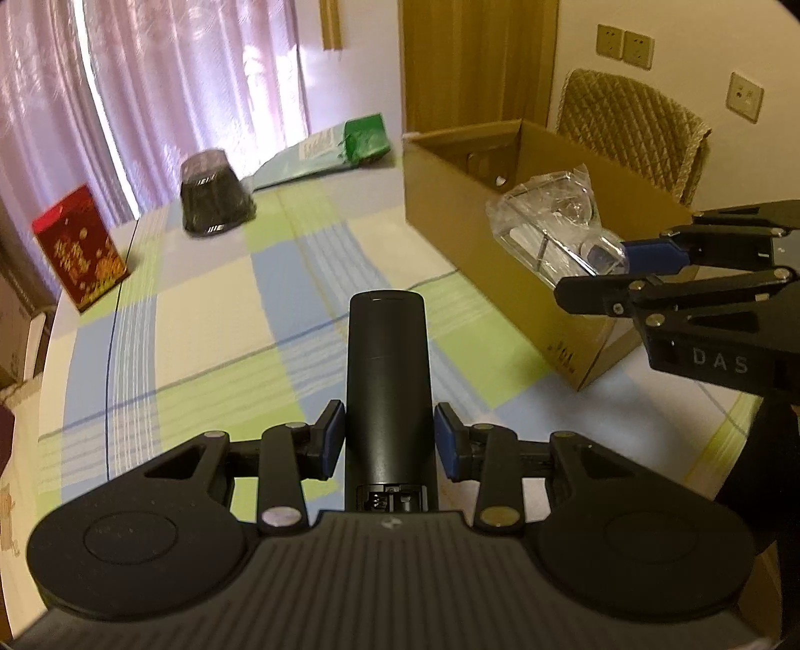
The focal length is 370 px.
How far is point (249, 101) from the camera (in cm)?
121.8
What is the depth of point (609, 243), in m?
0.168
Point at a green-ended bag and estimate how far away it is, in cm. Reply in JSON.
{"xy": [325, 150], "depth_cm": 62.5}
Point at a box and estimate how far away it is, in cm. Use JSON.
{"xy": [465, 220], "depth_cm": 37.8}
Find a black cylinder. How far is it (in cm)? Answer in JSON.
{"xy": [388, 370], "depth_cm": 15.7}
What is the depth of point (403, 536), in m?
0.056
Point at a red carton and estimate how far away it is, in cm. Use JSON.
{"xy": [80, 250], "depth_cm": 37.9}
